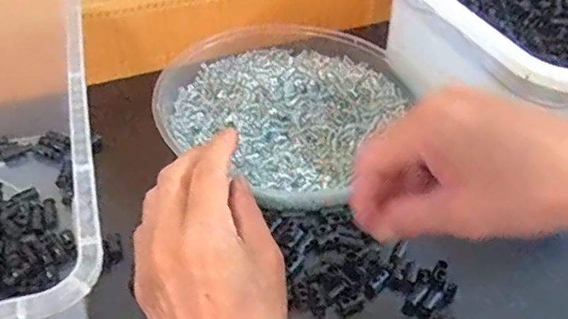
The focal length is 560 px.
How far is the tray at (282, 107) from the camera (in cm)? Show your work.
Opposite edges: (152, 104), (413, 104)
True size ~ 23.5 cm
Size in pixels = 413 - 152 = 261 px
Distance = focal length * true size / size in pixels = 560 * 23.5 / 261 = 50.4 cm
